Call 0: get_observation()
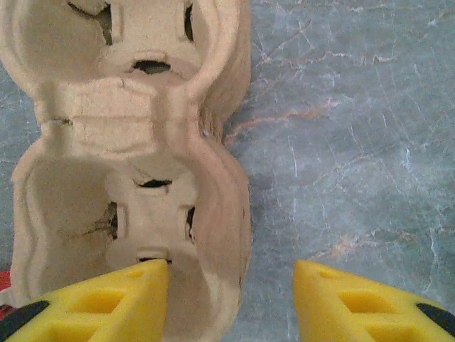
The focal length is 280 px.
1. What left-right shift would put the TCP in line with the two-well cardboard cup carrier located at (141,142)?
1.5 inches to the left
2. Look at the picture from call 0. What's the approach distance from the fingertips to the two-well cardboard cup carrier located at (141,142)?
1.6 inches
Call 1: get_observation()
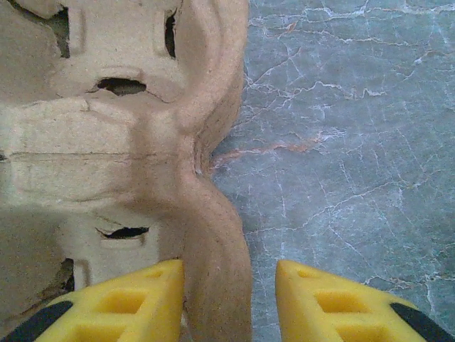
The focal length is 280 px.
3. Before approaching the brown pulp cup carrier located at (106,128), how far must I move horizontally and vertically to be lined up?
1.4 inches to the left, 1.9 inches up
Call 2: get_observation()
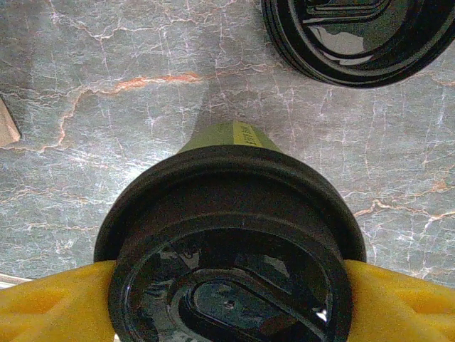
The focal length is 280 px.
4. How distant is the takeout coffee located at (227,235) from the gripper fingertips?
1.0 inches
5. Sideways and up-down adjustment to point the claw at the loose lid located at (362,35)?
2.6 inches to the right, 2.8 inches up
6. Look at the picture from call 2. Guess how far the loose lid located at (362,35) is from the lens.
5.4 inches
